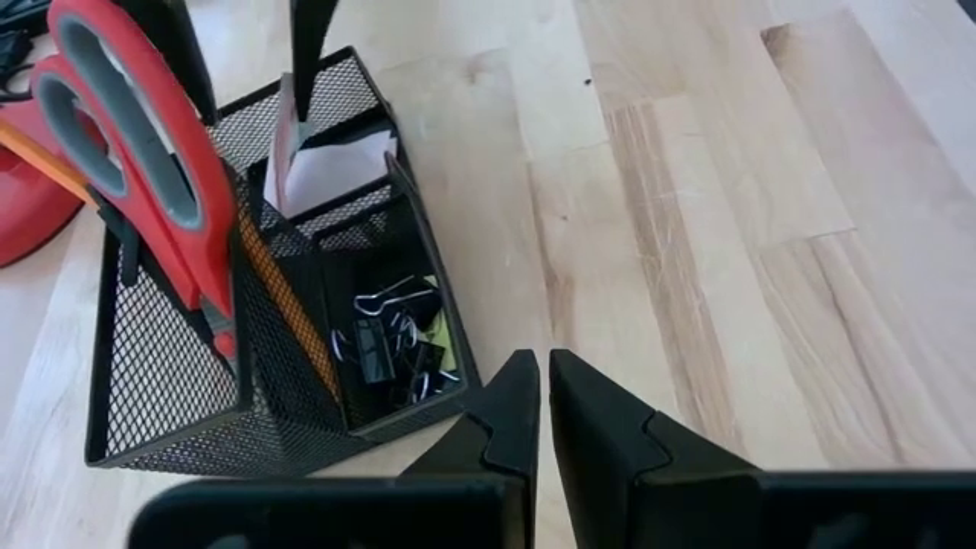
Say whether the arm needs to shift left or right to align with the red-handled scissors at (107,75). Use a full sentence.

In the photo, the red-handled scissors at (107,75) is found to the left of the gripper.

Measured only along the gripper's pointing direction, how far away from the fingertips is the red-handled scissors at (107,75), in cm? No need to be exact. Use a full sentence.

Moving straight along its axis, the tool tip reaches the level of the red-handled scissors at (107,75) after 5 cm.

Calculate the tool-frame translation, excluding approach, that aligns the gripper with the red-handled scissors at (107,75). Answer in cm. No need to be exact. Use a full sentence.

The alignment correction needed for the red-handled scissors at (107,75) in the gripper's own frame is 12 cm left and 6 cm up.

